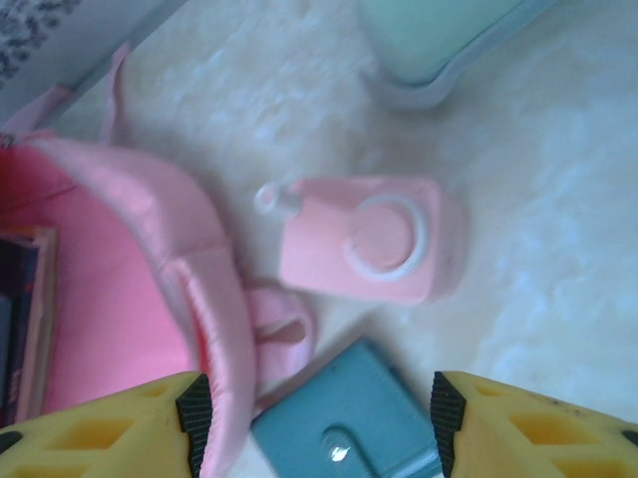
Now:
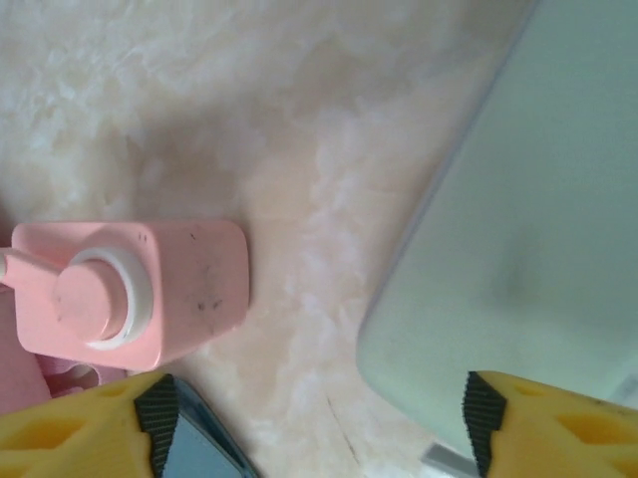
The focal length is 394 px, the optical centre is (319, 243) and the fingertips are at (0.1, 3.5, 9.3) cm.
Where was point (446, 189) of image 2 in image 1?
out of view
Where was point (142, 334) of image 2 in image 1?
[416, 269]
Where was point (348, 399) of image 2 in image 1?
[556, 376]
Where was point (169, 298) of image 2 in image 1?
[440, 243]
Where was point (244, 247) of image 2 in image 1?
[463, 224]
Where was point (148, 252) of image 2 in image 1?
[429, 202]
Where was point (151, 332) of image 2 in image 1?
[423, 269]
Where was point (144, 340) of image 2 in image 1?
[416, 275]
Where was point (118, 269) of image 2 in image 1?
[411, 210]
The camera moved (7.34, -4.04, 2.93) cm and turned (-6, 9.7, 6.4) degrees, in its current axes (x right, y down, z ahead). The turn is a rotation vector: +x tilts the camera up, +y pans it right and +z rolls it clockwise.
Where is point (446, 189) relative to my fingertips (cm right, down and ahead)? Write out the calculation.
Match in image 1: out of view, so can't triangulate
Depth ≈ 15.1 cm
Right of the camera = (x − centre x) × depth ÷ focal length = (446 − 319) × 15.1 ÷ 394 = 4.9 cm
Down from the camera = (y − centre y) × depth ÷ focal length = (189 − 243) × 15.1 ÷ 394 = -2.1 cm
From the fingertips = (right, down, depth) − fingertips = (4.9, -2.1, 15.1) − (0.1, 3.5, 9.3) = (4.8, -5.6, 5.8) cm
Between the fingers? no
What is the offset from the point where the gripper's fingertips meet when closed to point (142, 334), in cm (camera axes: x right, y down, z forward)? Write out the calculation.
Match in image 1: (416, 269)
Lens distortion: small
Without the rotation = (416, 269) rotated by (6, -9.7, -6.4) degrees = (347, 221)
Shift in x = 347 − 142 = 205 px
Pixels from centre = 347 − 319 = 28 px
Depth = (focal length × move right − pixels from centre × move ahead) ÷ shift = (394 × 7.34 − 28 × 2.93) ÷ 205 = (2891.96 − 82.04) ÷ 205 = 2809.92 ÷ 205 = 13.7 cm
Right of the camera = (x − centre x) × depth ÷ focal length = (142 − 319) × 13.7 ÷ 394 = -6.2 cm
Down from the camera = (y − centre y) × depth ÷ focal length = (334 − 243) × 13.7 ÷ 394 = 3.2 cm
From the fingertips = (right, down, depth) − fingertips = (-6.2, 3.2, 13.7) − (0.1, 3.5, 9.3) = (-6.3, -0.3, 4.4) cm
Between the fingers? no
